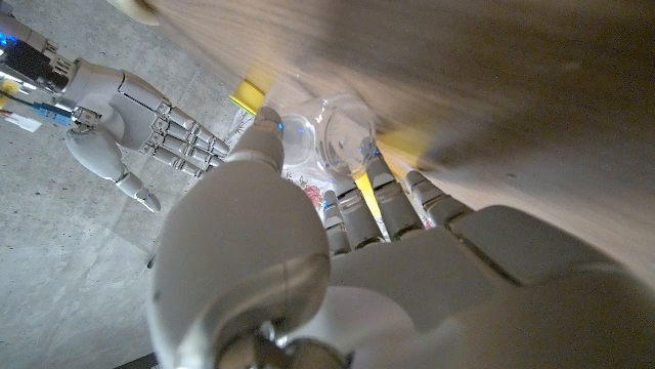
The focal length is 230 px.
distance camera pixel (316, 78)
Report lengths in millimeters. 144 mm
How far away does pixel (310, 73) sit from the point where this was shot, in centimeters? 14 cm
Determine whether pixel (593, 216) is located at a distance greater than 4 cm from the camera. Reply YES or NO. YES
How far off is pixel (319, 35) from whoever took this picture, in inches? 4 in
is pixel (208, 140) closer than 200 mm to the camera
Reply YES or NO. NO
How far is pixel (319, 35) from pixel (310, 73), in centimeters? 5 cm
